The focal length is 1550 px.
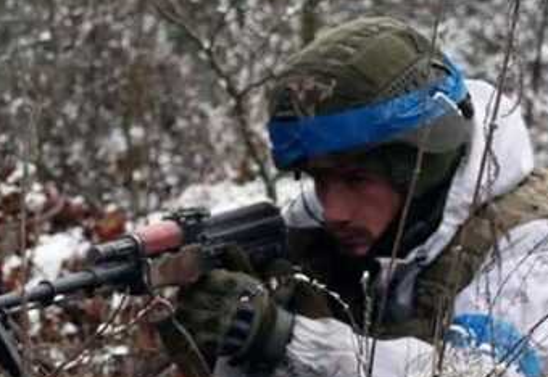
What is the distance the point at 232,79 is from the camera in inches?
307

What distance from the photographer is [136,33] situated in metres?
8.36

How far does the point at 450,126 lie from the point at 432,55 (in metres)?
0.29

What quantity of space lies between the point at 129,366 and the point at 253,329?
1.59m

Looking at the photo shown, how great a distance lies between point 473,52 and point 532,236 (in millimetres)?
6338

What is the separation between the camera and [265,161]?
7956 millimetres

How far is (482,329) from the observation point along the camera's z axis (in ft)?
12.9

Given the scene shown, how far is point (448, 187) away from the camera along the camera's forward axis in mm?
4434

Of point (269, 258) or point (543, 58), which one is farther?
point (543, 58)

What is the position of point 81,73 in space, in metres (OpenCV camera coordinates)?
(-1.03, -0.62, 8.32)

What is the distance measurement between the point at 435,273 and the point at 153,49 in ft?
14.7

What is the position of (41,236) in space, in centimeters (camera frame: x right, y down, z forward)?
(-103, 21, 684)

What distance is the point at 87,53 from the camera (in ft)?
27.0

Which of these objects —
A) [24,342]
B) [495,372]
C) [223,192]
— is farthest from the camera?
[223,192]

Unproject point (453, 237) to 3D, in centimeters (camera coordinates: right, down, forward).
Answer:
(50, 14, 433)

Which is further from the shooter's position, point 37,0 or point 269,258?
point 37,0

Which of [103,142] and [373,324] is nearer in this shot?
[373,324]

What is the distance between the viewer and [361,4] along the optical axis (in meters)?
9.60

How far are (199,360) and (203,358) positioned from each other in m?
0.08

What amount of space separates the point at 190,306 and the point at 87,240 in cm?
288

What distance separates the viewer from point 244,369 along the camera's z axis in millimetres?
4222

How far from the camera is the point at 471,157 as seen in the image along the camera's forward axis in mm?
4402

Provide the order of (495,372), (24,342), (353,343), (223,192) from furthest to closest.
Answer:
(223,192)
(353,343)
(495,372)
(24,342)
